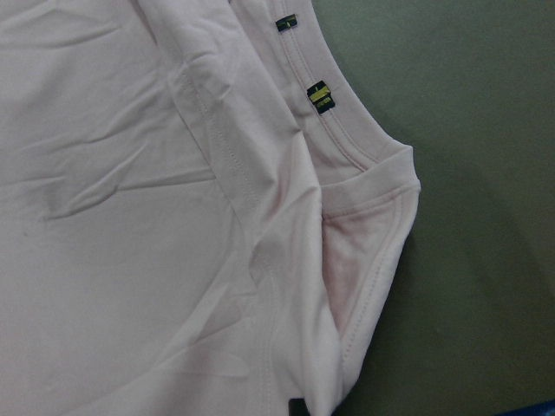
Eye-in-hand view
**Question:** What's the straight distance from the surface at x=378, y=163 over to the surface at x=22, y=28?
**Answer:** 0.258 metres.

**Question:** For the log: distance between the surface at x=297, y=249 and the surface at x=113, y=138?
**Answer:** 0.145 metres.

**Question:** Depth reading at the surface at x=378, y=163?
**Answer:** 0.227 metres.

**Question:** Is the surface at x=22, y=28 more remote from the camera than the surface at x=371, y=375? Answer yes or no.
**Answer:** Yes.

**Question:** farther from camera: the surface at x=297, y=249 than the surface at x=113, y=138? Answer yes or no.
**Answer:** No.

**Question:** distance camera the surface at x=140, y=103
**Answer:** 0.260 metres.

